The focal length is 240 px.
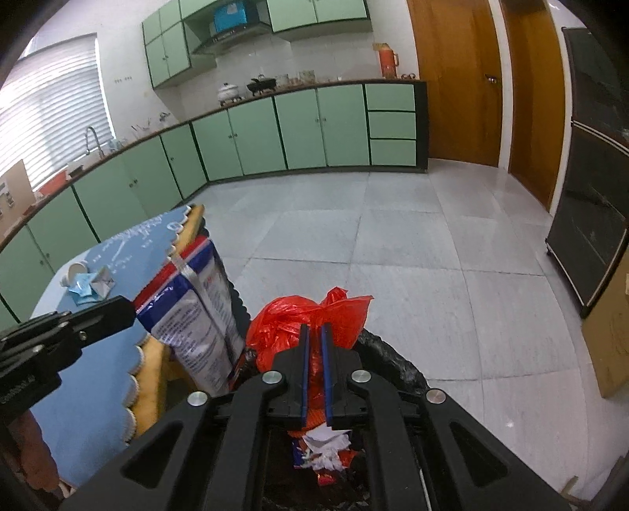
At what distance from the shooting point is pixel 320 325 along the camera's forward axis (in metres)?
0.12

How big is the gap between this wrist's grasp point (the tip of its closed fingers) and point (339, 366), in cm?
4.3

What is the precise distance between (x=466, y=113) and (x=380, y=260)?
6.419 feet

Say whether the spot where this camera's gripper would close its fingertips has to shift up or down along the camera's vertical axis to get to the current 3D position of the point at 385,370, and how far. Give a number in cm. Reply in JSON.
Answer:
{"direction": "down", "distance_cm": 13.2}

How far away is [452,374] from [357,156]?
5.575 ft

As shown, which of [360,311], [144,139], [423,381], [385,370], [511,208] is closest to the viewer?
[360,311]

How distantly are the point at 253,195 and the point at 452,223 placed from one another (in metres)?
1.44

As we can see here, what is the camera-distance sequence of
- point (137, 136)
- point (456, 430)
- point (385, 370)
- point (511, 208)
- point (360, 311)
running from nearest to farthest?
point (456, 430), point (360, 311), point (385, 370), point (511, 208), point (137, 136)

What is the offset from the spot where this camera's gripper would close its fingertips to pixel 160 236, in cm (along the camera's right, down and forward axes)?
(-28.4, -9.5, 24.7)

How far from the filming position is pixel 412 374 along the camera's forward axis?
32.9 cm

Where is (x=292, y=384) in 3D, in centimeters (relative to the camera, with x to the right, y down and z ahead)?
(-0.8, 4.0, 7.7)

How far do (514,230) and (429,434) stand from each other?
4.888 feet

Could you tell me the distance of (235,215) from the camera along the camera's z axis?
5.167 feet

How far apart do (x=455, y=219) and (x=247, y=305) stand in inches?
45.52

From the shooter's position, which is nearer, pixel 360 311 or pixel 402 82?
pixel 360 311

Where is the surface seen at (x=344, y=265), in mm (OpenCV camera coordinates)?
(124, -13, 1018)

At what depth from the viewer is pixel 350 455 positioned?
1.255 feet

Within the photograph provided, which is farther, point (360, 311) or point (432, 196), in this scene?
point (432, 196)

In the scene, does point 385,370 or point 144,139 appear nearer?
point 385,370

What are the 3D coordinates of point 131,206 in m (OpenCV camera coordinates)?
(-1.405, -0.471, 1.420)

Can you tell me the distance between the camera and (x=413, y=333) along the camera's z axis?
714 millimetres

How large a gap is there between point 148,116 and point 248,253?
2197 millimetres

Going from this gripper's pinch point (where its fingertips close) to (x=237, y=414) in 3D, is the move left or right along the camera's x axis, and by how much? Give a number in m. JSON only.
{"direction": "left", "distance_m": 0.024}

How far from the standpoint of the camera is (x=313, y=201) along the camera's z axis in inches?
60.59

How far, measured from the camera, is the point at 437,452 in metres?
0.04

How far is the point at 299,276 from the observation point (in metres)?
1.01

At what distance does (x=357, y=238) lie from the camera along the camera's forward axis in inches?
45.38
